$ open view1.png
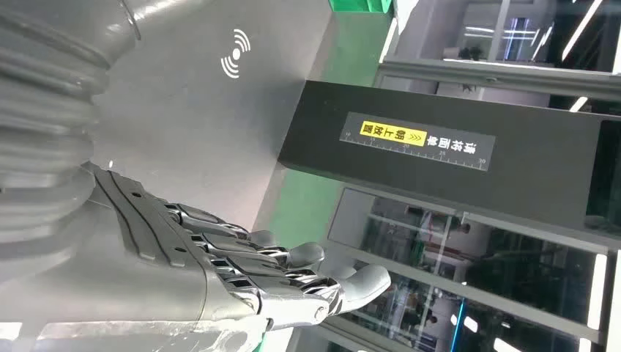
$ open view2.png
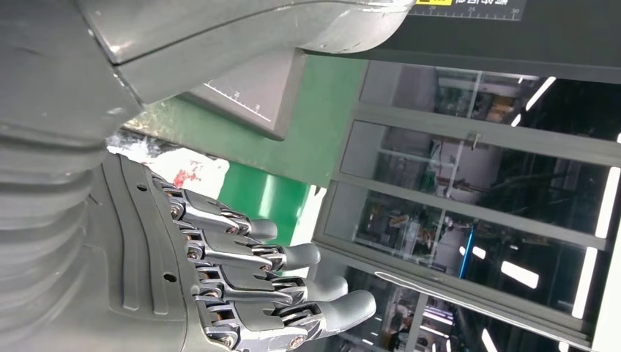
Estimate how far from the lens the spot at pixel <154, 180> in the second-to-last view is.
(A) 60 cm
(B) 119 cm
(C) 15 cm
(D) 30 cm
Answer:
(D) 30 cm
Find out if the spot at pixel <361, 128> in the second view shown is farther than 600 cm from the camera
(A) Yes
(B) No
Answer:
(B) No
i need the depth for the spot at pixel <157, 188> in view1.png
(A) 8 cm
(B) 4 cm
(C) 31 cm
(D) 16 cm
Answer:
(C) 31 cm
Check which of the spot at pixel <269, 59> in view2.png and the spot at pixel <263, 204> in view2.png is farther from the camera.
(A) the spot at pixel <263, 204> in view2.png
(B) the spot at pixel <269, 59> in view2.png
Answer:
(A) the spot at pixel <263, 204> in view2.png
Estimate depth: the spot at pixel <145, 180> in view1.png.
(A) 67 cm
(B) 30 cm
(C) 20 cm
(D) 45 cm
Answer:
(B) 30 cm
